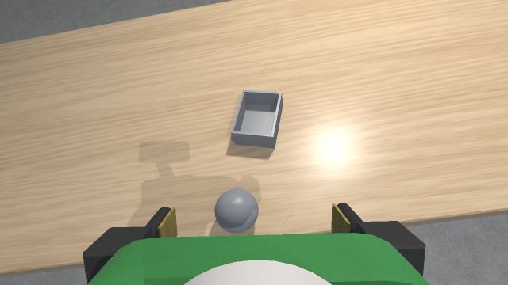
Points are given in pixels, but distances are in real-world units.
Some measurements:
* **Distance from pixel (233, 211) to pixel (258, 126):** 0.168 m
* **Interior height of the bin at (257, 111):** 0.031 m
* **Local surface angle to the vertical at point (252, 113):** 90°
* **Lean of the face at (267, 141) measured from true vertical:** 0°
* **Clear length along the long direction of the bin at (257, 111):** 0.079 m
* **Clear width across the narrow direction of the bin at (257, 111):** 0.058 m
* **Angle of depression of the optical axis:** 57°
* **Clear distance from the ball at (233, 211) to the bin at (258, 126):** 0.086 m
